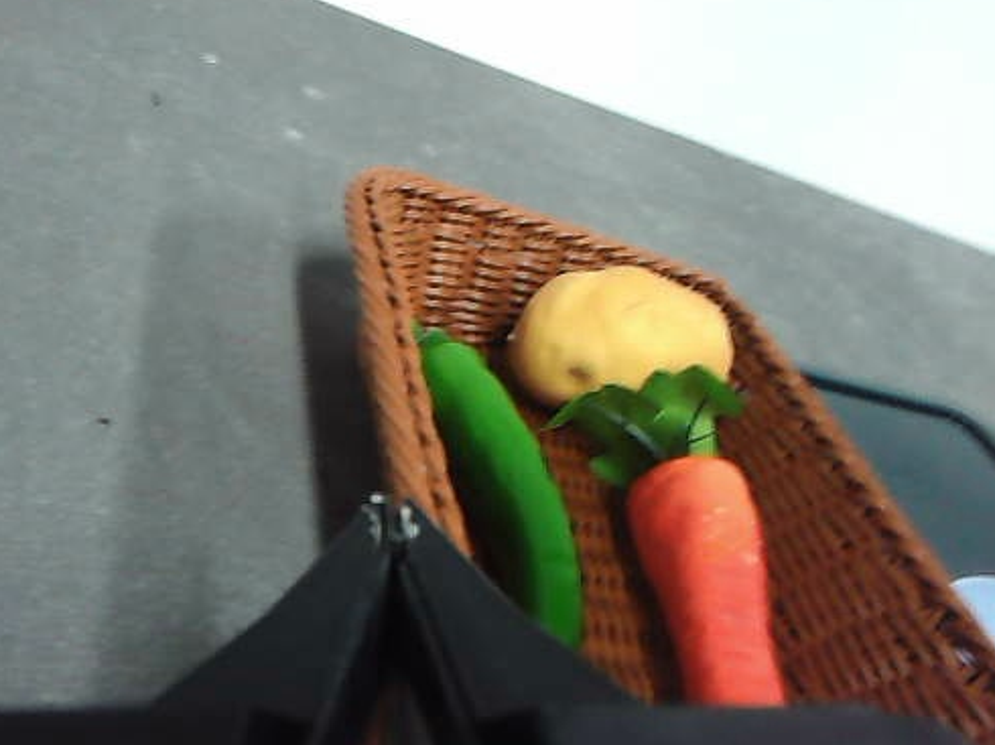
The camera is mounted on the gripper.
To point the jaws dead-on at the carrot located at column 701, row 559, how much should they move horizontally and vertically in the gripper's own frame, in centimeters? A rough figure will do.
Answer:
10 cm right / 9 cm down.
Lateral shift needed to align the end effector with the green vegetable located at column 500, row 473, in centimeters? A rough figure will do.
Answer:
3 cm right.
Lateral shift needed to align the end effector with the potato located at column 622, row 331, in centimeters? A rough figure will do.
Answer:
9 cm right.
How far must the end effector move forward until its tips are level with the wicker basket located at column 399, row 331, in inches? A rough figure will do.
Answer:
About 6 in.
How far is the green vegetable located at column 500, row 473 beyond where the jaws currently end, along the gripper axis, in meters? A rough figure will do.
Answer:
About 0.14 m.
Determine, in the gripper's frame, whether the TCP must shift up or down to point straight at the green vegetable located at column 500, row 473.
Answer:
Down.
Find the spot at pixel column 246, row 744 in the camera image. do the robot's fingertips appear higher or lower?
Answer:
Higher.
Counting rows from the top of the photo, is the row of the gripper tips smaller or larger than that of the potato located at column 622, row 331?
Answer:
Larger.
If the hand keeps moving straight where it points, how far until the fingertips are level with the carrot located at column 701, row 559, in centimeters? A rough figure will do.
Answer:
About 13 cm.
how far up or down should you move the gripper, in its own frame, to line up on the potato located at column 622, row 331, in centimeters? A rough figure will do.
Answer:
5 cm down.
